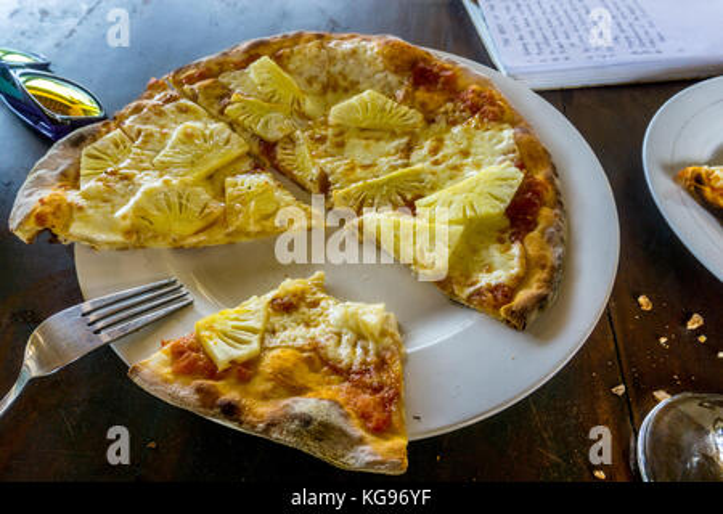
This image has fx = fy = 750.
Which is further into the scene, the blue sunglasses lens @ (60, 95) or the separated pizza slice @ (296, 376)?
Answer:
the blue sunglasses lens
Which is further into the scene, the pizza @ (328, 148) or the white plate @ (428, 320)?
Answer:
the pizza
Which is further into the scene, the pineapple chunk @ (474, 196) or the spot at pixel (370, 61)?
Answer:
the spot at pixel (370, 61)
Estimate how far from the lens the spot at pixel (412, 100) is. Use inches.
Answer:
17.8 in
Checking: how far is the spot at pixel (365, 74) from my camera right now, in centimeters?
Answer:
45.9 cm
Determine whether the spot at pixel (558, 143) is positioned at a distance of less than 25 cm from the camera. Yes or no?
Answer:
no
